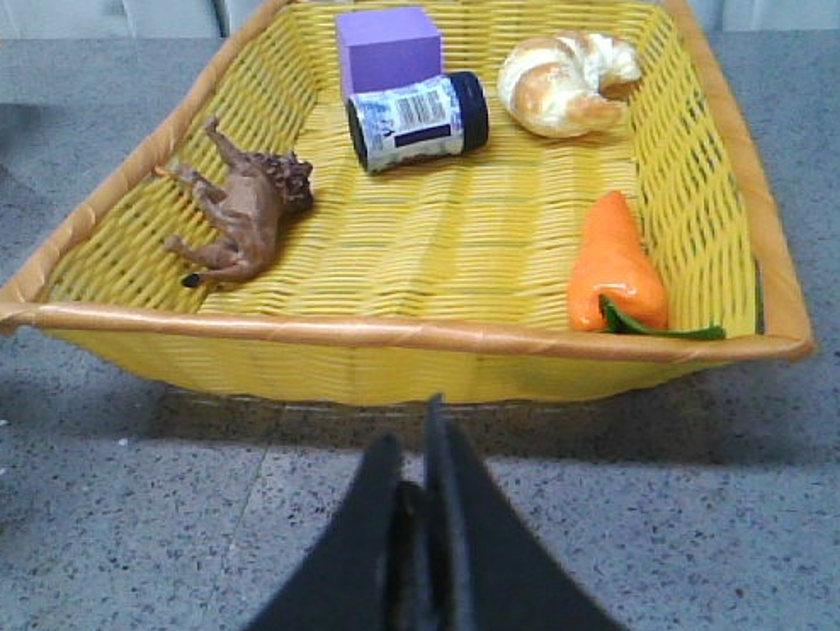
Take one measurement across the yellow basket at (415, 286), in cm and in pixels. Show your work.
Real span ≈ 30.0 cm
Opposite edges: (85, 201), (767, 187)
Span in pixels = sqrt((767 - 85)^2 + (201 - 187)^2) = 682 px
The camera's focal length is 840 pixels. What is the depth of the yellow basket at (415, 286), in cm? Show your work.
Depth = focal length * real span / span in pixels = 840 * 30.0 / 682 = 37.0 cm
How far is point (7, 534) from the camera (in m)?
0.315
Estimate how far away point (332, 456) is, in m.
0.336
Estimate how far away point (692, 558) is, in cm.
28.9
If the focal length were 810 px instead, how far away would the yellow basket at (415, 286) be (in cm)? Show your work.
Depth = focal length * real span / span in pixels = 810 * 30.0 / 682 = 35.6 cm
